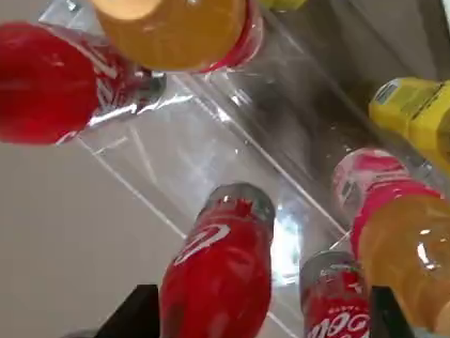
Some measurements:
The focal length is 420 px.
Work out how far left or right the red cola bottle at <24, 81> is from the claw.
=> 3.2 in to the left
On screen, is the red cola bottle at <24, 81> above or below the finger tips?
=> above
